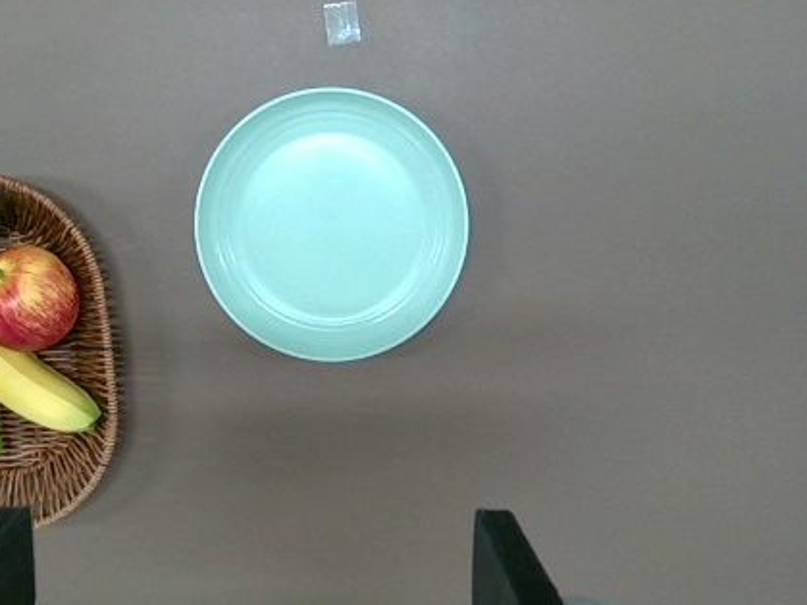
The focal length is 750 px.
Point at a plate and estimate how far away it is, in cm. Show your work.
Position in the image: (332, 205)
Edge pixels: (332, 87), (332, 361)
Apparent size = 361 - 87 = 274 px
Real size: about 19.8 cm
Depth = focal length * real size / apparent size = 750 * 19.8 / 274 = 54.2 cm
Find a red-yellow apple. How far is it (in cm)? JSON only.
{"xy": [20, 297], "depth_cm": 51.0}
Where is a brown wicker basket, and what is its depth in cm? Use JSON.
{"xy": [47, 471], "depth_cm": 58.7}
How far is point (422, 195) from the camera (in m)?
0.55
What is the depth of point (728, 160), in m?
0.54
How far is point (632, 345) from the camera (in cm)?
55.5
